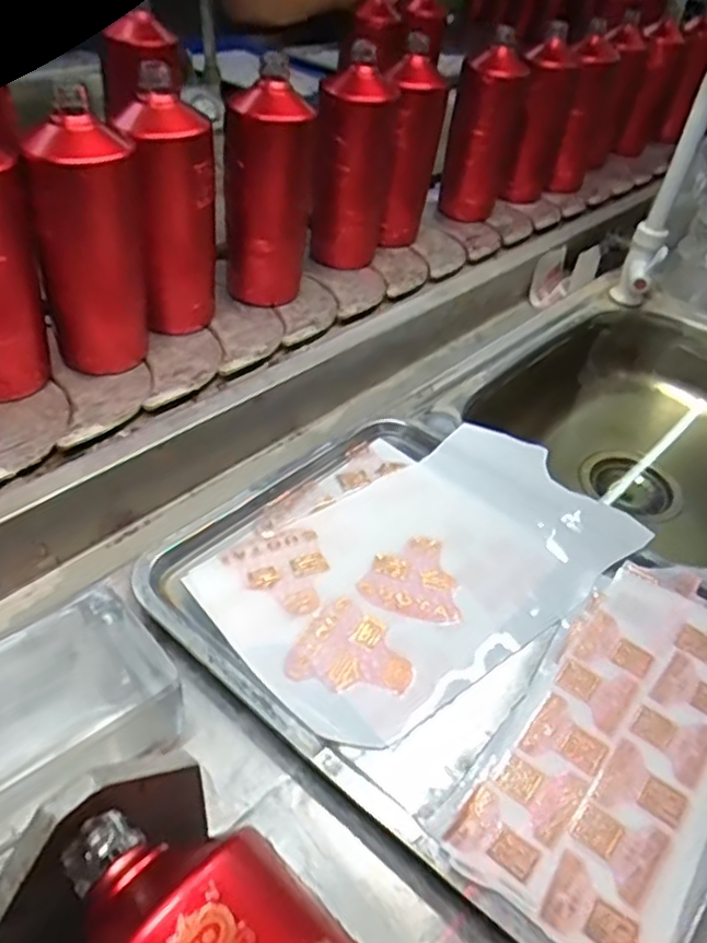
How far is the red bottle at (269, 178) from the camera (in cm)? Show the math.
Edges: (272, 51), (261, 307)
True size ≈ 24.6 cm
Apparent size = sqrt((272 - 261)^2 + (307 - 51)^2) = 256 px
Focal length ≈ 730 px
Distance = focal length * true size / apparent size = 730 * 24.6 / 256 = 70.1 cm
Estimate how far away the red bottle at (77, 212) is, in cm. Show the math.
Edges: (68, 86), (112, 375)
True size ≈ 23.3 cm
Apparent size = sqrt((112 - 68)^2 + (375 - 86)^2) = 292 px
Distance = focal length * true size / apparent size = 730 * 23.3 / 292 = 58.2 cm
